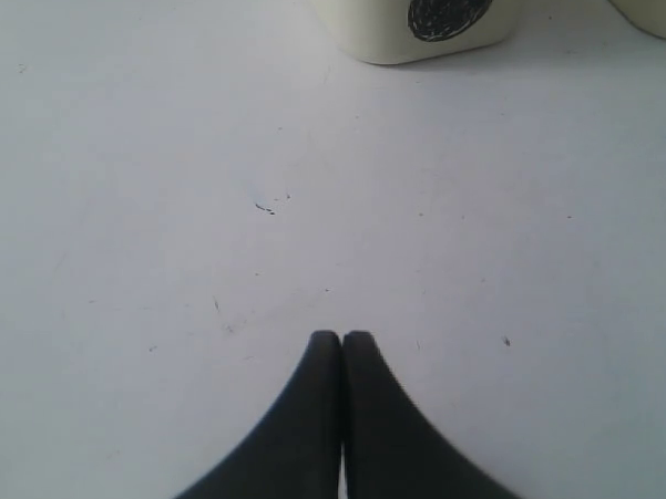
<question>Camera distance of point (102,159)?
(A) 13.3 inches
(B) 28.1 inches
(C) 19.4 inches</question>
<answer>(A) 13.3 inches</answer>
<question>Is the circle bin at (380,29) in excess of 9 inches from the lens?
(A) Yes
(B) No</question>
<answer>(A) Yes</answer>
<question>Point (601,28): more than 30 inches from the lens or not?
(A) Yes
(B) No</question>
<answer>(B) No</answer>
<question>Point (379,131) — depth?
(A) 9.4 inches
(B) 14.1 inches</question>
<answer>(B) 14.1 inches</answer>
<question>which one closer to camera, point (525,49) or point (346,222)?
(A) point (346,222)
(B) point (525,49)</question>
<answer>(A) point (346,222)</answer>
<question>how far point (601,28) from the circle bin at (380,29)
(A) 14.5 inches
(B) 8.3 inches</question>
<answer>(B) 8.3 inches</answer>
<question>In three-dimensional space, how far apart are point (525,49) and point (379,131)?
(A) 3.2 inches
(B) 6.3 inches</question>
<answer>(B) 6.3 inches</answer>
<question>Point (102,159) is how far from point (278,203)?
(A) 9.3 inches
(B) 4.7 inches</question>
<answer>(B) 4.7 inches</answer>
